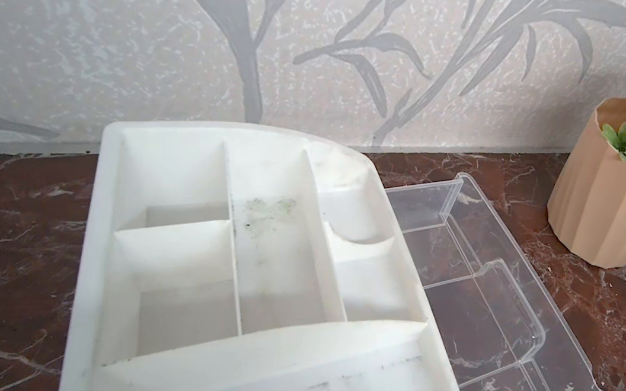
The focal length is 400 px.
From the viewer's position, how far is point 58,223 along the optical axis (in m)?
0.539

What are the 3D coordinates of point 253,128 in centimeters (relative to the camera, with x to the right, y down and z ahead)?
(-3.4, -4.0, 27.2)

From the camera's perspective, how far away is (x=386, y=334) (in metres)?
0.227

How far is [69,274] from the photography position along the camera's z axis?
0.497 meters

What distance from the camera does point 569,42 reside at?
59.2cm

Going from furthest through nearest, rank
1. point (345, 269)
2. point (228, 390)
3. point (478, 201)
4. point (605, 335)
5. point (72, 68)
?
point (72, 68), point (605, 335), point (478, 201), point (345, 269), point (228, 390)

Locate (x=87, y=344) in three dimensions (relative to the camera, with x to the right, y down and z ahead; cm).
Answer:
(-8.4, 5.5, 18.1)

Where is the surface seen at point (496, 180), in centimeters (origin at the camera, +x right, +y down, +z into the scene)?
(32.4, -2.5, 65.0)

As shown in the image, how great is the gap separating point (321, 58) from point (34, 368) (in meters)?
0.449

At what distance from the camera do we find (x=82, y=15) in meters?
0.526

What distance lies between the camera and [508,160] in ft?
2.259

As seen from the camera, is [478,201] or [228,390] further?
[478,201]

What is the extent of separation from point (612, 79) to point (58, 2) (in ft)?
2.767

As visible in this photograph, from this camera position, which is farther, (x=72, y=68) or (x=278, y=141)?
(x=72, y=68)

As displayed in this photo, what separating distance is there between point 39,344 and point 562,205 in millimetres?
656

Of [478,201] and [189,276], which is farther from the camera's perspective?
[478,201]

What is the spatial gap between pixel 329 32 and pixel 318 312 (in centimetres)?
41.0

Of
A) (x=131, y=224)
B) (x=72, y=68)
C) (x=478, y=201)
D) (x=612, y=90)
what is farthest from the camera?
(x=612, y=90)

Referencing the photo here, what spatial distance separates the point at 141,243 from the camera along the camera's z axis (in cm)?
23.1

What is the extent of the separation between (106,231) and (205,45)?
39.8cm

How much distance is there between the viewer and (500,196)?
0.626 m

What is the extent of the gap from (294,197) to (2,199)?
412mm

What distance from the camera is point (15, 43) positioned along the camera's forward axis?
21.36 inches
